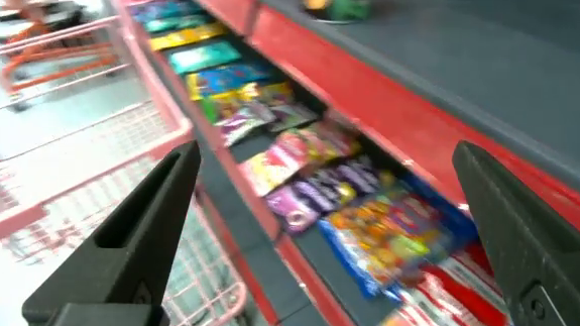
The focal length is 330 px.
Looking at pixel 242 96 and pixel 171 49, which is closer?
pixel 242 96

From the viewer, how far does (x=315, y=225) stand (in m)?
0.631

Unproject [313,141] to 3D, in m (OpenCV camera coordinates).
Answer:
(0.056, -0.049, 0.767)

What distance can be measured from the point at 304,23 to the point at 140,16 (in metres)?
1.324

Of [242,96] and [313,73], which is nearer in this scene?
[313,73]

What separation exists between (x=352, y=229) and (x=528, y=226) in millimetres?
522

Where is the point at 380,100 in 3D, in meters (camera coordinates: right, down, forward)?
(0.066, -0.045, 0.239)

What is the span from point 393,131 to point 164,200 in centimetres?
17.7

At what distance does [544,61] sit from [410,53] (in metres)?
0.106

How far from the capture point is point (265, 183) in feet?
2.346

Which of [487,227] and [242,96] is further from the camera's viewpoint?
[242,96]

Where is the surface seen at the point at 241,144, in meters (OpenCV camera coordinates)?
(-0.116, -0.044, 0.823)

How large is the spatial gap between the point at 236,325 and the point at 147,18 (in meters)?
1.205

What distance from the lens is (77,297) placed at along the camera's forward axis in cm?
6.7

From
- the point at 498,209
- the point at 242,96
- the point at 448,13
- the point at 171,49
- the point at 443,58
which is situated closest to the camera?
the point at 498,209

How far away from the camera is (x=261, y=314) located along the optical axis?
0.946m

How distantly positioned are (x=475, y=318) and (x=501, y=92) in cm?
38.3

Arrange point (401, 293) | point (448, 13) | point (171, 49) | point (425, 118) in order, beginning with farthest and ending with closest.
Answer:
point (171, 49) → point (401, 293) → point (448, 13) → point (425, 118)

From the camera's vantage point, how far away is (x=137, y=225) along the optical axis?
9.1 centimetres

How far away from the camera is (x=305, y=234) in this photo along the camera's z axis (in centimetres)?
62.1

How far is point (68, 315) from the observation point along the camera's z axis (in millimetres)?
64

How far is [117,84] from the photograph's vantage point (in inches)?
81.07

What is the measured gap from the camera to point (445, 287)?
0.501 meters
